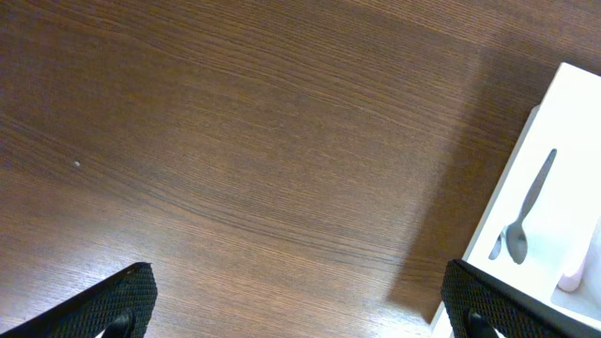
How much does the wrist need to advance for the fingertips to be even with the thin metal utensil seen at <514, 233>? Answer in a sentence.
Looking down the gripper's axis, the fingertips are behind the thin metal utensil seen at <514, 233> by 0.206 m.
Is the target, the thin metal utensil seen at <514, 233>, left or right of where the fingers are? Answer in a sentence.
To bring the tool in line with the thin metal utensil seen at <514, 233>, nudge it right.
